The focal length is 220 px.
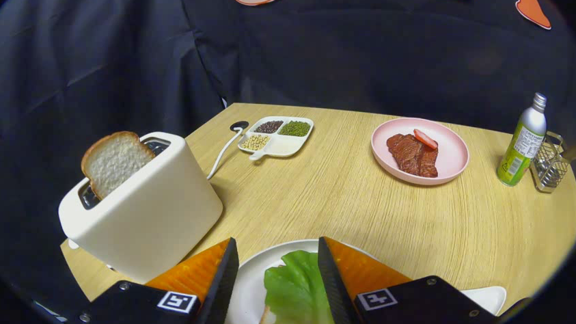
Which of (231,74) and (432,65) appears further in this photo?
(231,74)

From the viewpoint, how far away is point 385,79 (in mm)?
567

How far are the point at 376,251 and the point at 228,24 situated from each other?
0.997 meters

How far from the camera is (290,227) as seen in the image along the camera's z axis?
328 mm

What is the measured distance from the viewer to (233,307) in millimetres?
206

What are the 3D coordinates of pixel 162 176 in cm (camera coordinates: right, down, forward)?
(-14.8, 2.2, 23.5)

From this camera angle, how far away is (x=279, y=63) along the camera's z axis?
764mm

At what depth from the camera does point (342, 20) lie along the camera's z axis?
1.657 feet

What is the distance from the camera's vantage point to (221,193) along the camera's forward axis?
414mm

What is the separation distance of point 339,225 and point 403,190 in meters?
0.130

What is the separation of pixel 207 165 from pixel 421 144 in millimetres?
467

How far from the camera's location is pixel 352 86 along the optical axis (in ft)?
2.134

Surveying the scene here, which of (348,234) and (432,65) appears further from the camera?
(432,65)

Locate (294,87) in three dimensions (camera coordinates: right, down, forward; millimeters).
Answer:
(28, -320, 804)

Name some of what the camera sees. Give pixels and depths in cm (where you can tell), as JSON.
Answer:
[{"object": "pink plate", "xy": [449, 156], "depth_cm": 35.9}, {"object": "leafy greens", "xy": [298, 303], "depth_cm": 18.7}, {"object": "wooden table", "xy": [354, 201], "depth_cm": 34.5}, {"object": "divided white dish", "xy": [277, 135], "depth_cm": 52.5}, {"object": "white plate", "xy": [247, 303], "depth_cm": 21.5}, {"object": "silver bottle", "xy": [522, 141]}]

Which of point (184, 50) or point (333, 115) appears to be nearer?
point (333, 115)

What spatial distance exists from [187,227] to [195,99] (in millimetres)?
899

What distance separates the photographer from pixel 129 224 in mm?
197
